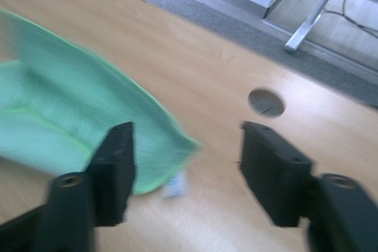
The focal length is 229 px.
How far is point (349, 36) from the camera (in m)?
1.402
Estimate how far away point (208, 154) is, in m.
0.252
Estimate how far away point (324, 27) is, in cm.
142.8
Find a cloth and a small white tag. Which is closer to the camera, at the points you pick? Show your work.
Cloth: pixel (53, 120), depth: about 25.5 cm
Small white tag: pixel (175, 186), depth: about 23.0 cm
Depths: 23.0 < 25.5
Answer: small white tag
